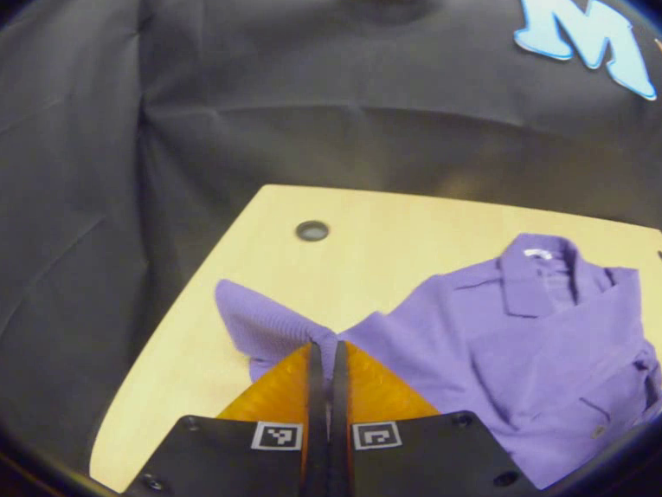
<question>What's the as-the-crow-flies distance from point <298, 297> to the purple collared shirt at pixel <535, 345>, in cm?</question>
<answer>31.5</answer>
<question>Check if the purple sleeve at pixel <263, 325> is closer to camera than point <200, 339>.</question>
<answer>yes</answer>
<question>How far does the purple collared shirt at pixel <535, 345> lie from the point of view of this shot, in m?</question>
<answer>0.238</answer>
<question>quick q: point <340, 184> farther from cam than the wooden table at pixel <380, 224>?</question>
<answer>yes</answer>
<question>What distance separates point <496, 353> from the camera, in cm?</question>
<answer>25.1</answer>
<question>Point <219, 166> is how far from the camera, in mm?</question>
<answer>680</answer>
